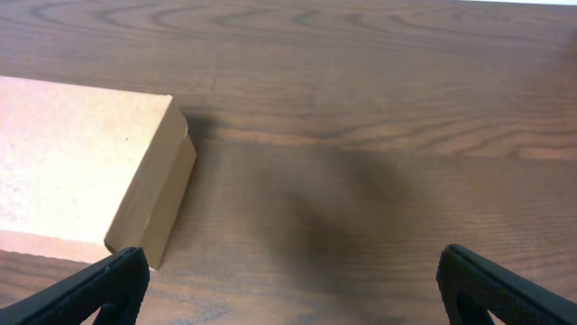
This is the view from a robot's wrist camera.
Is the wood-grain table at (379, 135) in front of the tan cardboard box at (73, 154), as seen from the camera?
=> no
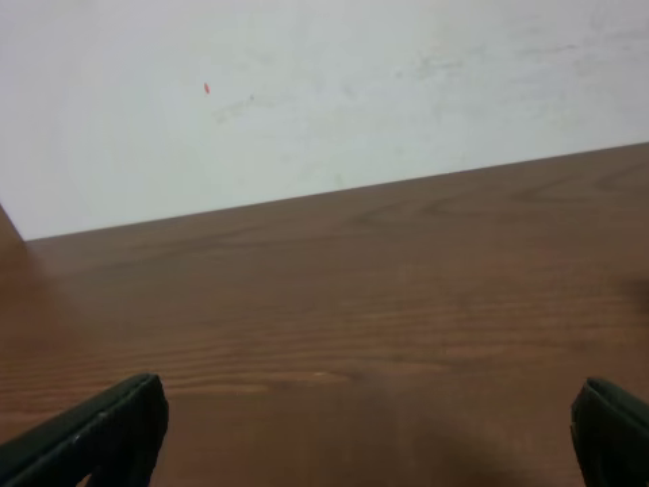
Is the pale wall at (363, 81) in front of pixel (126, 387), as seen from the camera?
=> no
